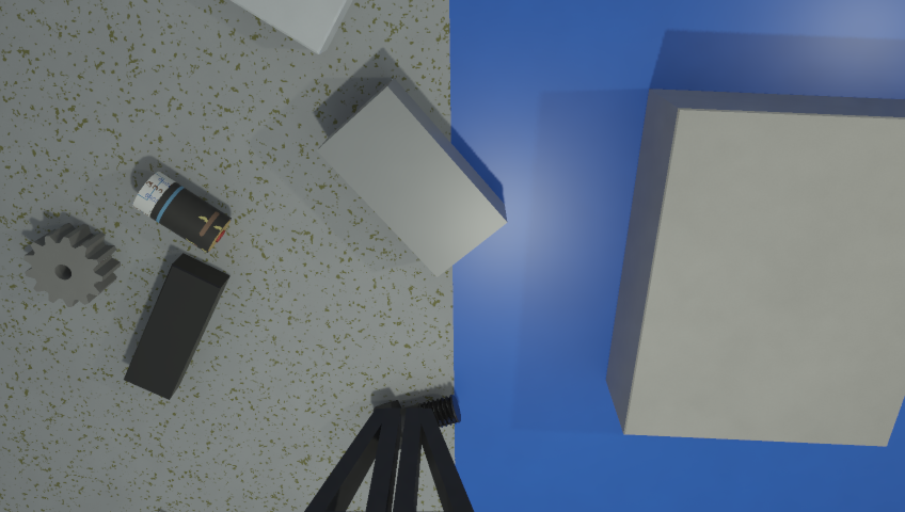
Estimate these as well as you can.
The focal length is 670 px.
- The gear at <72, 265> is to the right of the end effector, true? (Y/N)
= N
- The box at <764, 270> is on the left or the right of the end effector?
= right
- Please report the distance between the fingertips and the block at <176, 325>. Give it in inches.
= 14.0
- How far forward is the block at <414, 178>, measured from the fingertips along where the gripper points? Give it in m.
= 0.266
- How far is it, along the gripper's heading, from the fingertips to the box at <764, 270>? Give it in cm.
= 23.6
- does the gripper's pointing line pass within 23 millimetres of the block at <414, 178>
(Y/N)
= N
